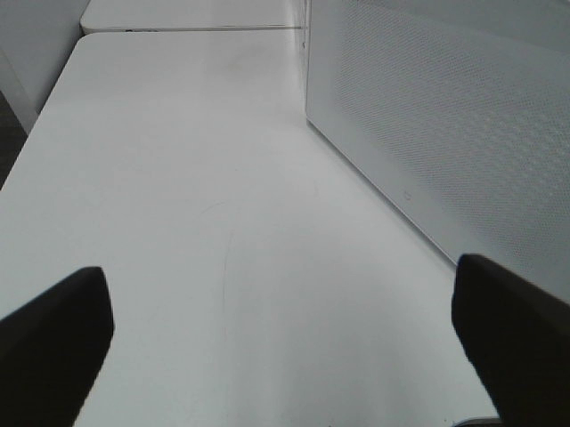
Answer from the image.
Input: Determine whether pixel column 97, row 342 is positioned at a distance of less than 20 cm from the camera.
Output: yes
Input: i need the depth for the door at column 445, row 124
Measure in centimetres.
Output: 35.0 cm
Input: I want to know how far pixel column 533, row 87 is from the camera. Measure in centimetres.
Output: 27.4 cm
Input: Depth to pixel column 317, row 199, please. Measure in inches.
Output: 18.7 in
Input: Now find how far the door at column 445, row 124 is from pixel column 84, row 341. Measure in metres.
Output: 0.314 m
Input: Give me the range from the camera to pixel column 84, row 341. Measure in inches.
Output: 4.2 in
